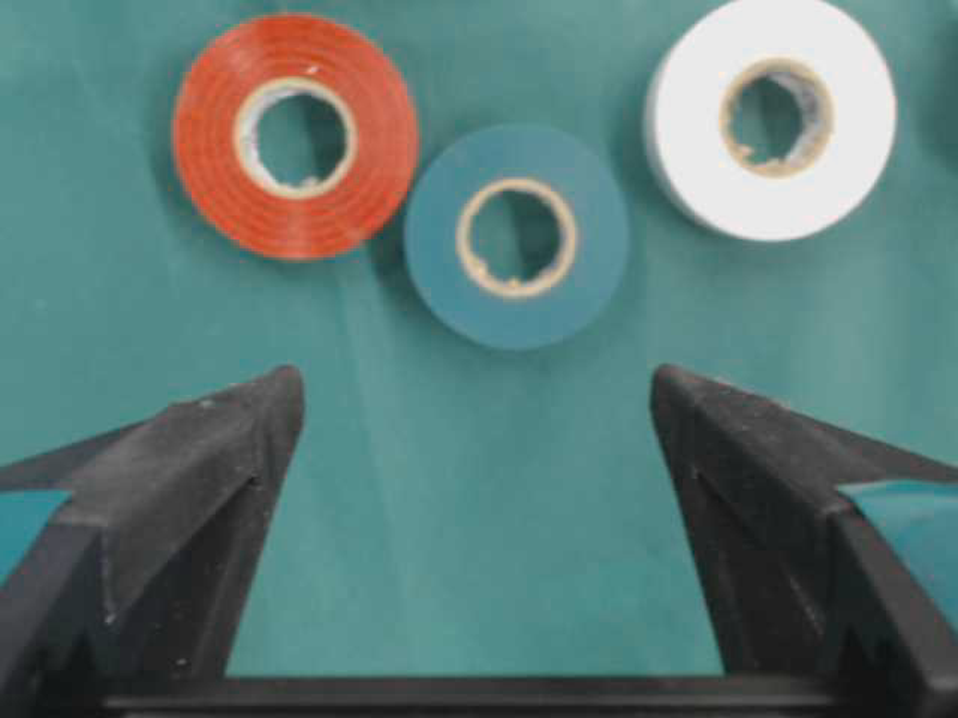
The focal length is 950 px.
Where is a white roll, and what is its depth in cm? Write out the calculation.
Position in the image: (806, 45)
Opposite edges: (645, 121), (895, 121)
Size in pixels = 895 - 645 = 250 px
Physical size ≈ 7.9 cm
Distance from the camera = focal length * physical size / size in pixels = 950 * 7.9 / 250 = 30.0 cm
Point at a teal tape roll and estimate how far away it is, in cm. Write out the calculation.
Position in the image: (544, 163)
Opposite edges: (517, 126), (517, 349)
Size in pixels = 349 - 126 = 223 px
Physical size ≈ 7.0 cm
Distance from the camera = focal length * physical size / size in pixels = 950 * 7.0 / 223 = 29.8 cm
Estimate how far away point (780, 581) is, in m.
0.130
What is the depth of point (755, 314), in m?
0.327
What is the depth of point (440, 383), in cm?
32.6
